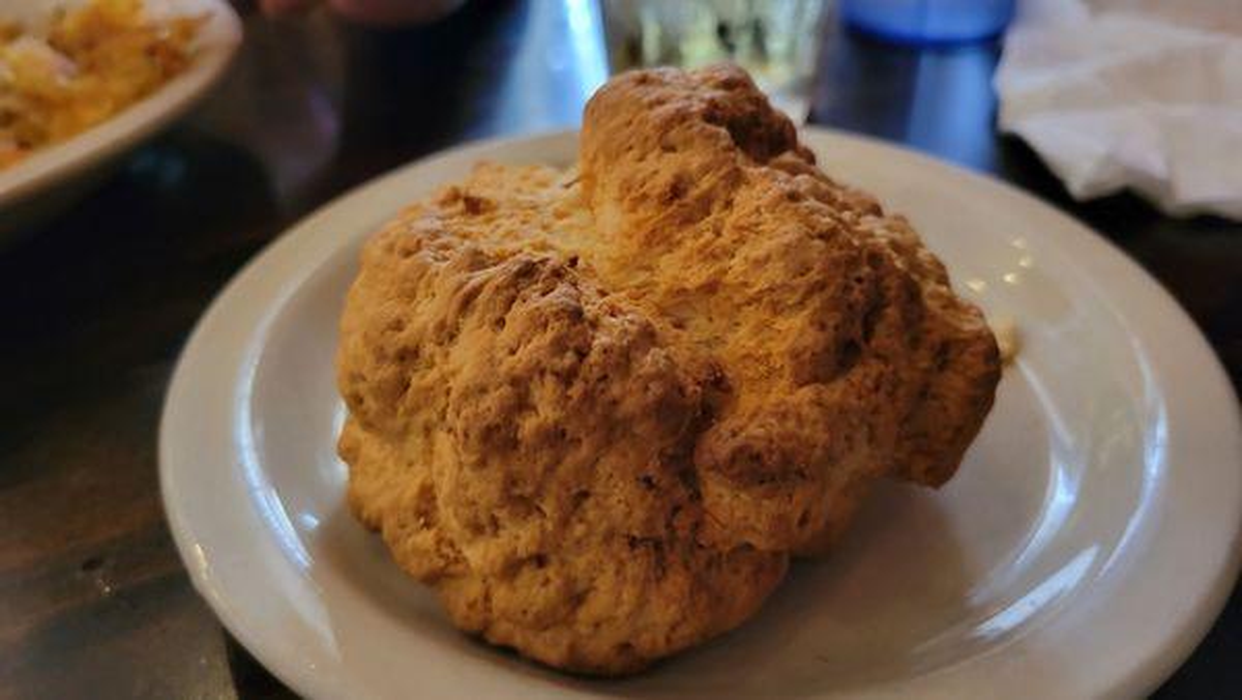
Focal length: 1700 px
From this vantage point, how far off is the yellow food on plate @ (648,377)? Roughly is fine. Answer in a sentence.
That's 0.25 m.
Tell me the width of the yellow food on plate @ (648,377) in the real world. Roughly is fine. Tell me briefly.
Roughly 0.10 m.
